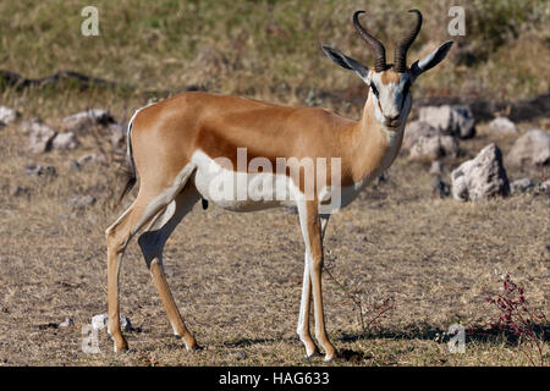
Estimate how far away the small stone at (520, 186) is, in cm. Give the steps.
Endpoints: (509, 186), (534, 183)
Real size: about 24.4 cm
Size in the image = sqrt((534 - 509)^2 + (186 - 183)^2) = 25 px
Focal length: about 1000 px
Distance = focal length * real size / size in the image = 1000 * 24.4 / 25 = 976.0 cm
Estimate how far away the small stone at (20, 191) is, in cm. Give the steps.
Endpoints: (10, 190), (30, 190)
Real size: about 19.9 cm
Size in the image = 30 - 10 = 20 px
Distance = focal length * real size / size in the image = 1000 * 19.9 / 20 = 995.0 cm
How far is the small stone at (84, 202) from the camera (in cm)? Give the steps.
Endpoints: (68, 203), (96, 200)
Real size: about 26.3 cm
Size in the image = sqrt((96 - 68)^2 + (203 - 200)^2) = 28 px
Distance = focal length * real size / size in the image = 1000 * 26.3 / 28 = 939.3 cm
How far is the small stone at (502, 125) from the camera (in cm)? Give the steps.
Endpoints: (488, 124), (517, 129)
Real size: about 34.9 cm
Size in the image = sqrt((517 - 488)^2 + (129 - 124)^2) = 29 px
Distance = focal length * real size / size in the image = 1000 * 34.9 / 29 = 1203.4 cm
